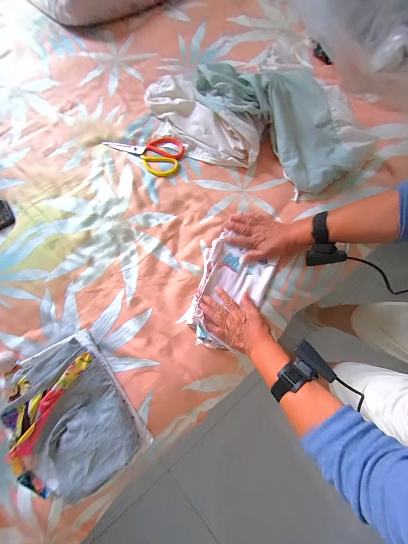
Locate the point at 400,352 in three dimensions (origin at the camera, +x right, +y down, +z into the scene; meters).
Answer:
(0.470, 0.193, 0.495)

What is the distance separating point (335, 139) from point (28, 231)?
30.66 inches

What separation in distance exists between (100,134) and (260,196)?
1.535 ft

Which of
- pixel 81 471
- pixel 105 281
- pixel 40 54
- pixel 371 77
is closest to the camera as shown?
pixel 81 471

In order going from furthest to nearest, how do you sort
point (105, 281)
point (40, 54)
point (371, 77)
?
point (40, 54), point (371, 77), point (105, 281)

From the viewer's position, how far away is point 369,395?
0.459 m

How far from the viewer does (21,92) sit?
61.5 cm

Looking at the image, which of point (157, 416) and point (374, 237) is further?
point (157, 416)

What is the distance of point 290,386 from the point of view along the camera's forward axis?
319 mm

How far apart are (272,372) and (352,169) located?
20.35 inches

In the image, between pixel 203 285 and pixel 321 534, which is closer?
pixel 203 285

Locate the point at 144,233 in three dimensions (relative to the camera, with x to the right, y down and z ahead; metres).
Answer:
(-0.147, -0.095, 0.507)

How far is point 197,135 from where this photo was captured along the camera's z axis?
21.33 inches

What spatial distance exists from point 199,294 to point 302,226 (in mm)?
266

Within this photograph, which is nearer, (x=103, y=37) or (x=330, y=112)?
(x=330, y=112)

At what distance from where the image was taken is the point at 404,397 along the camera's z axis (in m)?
0.412

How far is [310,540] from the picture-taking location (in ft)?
2.801

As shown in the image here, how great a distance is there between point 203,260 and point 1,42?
982 mm

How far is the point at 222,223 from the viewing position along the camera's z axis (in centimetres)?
51.5

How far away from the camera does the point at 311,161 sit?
0.497 m

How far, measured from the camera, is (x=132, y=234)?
50.6 centimetres

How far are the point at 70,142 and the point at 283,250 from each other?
0.636 metres

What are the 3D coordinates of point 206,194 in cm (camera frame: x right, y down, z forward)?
(0.7, -19.9, 52.9)
